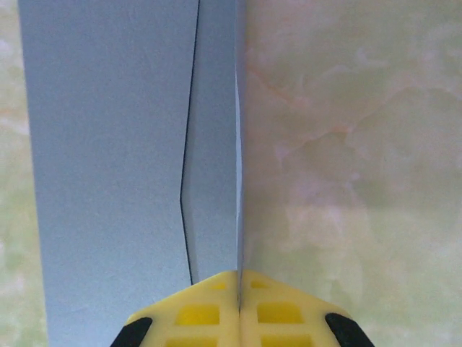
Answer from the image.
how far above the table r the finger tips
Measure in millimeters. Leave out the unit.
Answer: 36
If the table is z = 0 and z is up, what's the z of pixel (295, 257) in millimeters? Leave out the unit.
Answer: 0
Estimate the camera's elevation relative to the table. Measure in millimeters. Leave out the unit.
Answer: 123
